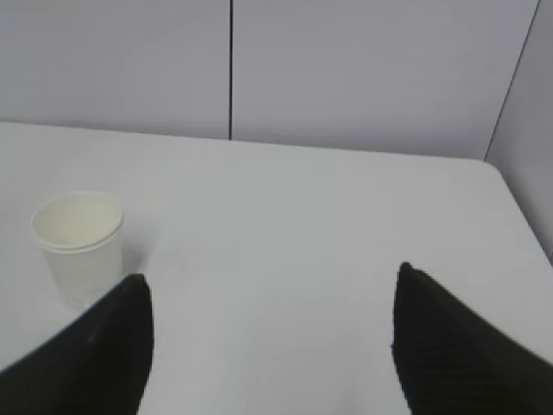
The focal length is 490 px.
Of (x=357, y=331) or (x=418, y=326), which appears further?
(x=357, y=331)

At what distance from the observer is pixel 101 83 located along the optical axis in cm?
66.2

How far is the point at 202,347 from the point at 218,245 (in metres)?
0.13

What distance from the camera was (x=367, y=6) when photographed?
0.60m

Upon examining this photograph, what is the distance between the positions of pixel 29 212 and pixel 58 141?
151 millimetres

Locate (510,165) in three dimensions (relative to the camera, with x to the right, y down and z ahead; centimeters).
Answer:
(31.2, -5.6, 65.2)

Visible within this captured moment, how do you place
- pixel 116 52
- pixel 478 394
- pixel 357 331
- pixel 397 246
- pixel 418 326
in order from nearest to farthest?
pixel 478 394, pixel 418 326, pixel 357 331, pixel 397 246, pixel 116 52

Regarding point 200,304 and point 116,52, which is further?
point 116,52

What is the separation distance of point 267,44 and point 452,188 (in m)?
0.30

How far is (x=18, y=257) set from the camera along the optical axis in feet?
1.59

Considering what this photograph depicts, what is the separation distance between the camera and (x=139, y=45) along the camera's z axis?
62.8 cm

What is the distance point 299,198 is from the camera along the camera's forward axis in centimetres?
59.0

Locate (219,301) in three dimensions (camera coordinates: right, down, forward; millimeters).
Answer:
(-53, 87, 455)

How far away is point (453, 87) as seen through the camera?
2.157 ft

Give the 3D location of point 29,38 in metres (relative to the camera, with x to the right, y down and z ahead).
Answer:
(-0.316, -0.217, 0.627)

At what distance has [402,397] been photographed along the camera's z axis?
1.272ft

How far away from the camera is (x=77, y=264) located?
38.9 centimetres

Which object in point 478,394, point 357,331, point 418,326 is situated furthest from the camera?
point 357,331

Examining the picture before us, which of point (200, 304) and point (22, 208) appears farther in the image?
point (22, 208)

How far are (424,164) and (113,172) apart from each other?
41.0cm

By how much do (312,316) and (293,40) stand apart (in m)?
0.36

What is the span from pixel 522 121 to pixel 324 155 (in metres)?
0.26

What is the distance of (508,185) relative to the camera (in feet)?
2.15
